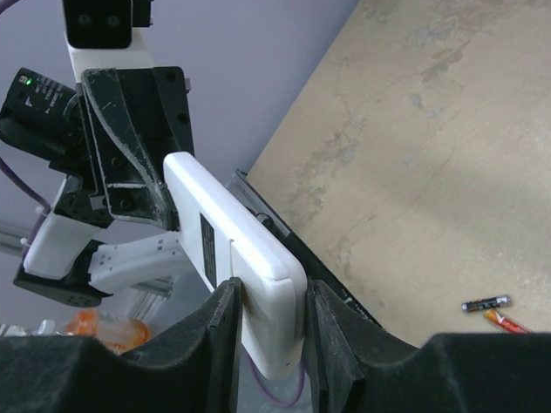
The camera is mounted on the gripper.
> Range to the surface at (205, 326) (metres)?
0.09
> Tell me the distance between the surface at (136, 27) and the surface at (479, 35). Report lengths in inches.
17
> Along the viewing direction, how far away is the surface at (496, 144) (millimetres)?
409
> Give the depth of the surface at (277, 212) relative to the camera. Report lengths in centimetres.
66
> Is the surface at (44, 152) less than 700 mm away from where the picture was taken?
yes
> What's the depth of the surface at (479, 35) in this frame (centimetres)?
48
